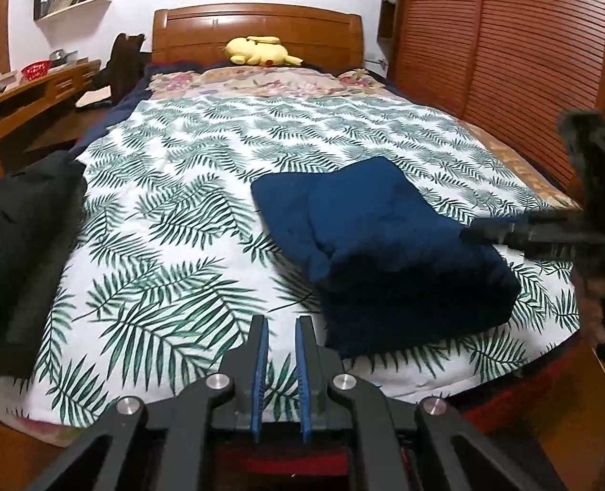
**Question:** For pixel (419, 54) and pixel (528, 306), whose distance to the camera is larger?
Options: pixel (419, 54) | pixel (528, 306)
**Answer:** pixel (419, 54)

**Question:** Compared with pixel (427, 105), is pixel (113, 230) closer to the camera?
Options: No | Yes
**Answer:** Yes

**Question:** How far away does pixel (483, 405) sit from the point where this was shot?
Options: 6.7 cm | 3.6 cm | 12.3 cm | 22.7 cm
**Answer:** 22.7 cm

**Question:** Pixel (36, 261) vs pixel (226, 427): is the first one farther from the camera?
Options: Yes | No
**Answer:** Yes

